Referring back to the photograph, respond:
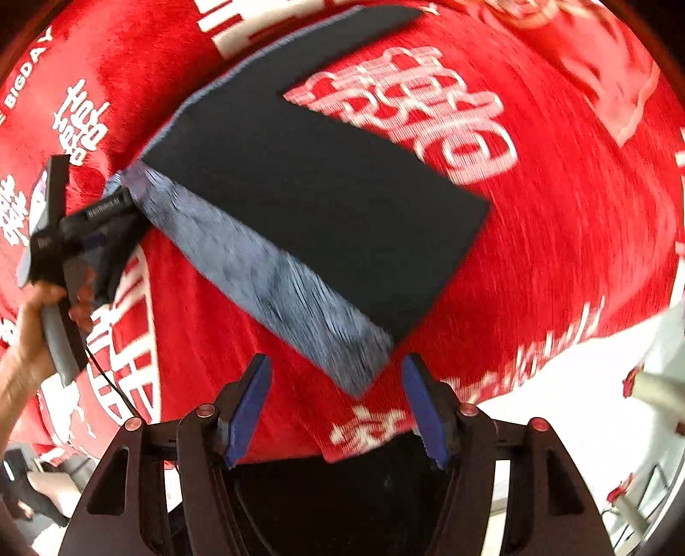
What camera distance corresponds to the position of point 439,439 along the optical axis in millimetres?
65

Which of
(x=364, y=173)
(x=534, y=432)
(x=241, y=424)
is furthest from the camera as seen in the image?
(x=364, y=173)

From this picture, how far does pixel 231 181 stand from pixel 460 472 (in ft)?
0.72

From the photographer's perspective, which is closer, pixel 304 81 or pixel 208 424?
pixel 208 424

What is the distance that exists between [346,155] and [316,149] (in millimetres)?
25

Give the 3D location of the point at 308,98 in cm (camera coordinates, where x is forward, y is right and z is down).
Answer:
(17.6, -2.3, -16.0)

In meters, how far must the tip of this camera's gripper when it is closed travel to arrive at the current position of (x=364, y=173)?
0.11

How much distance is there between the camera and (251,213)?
171 millimetres

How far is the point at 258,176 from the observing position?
17.6 cm

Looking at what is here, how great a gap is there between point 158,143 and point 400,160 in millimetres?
319

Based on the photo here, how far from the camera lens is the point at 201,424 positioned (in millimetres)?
68

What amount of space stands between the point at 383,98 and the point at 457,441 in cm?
20.9

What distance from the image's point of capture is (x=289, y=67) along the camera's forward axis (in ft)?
0.64

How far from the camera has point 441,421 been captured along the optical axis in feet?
0.22

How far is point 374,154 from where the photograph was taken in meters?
0.15

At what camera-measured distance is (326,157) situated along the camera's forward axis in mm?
162

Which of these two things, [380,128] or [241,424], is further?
[380,128]

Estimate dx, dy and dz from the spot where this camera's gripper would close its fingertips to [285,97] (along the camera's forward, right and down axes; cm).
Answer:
(5.7, -4.7, -21.0)

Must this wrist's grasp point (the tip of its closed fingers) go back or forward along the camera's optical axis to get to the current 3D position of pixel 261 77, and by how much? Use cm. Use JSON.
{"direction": "forward", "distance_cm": 7.8}

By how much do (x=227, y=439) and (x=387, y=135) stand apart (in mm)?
184

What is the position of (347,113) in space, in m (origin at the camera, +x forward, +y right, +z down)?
(0.162, 0.008, -0.131)

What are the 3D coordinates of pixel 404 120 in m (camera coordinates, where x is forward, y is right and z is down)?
(0.148, 0.047, -0.116)

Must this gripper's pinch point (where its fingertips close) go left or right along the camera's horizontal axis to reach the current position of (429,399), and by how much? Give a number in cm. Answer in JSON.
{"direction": "right", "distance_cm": 3.0}

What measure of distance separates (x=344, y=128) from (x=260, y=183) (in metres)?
0.07

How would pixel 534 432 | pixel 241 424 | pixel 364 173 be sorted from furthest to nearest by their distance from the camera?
pixel 364 173
pixel 241 424
pixel 534 432

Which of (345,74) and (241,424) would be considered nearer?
(241,424)

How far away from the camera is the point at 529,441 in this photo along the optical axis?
53mm
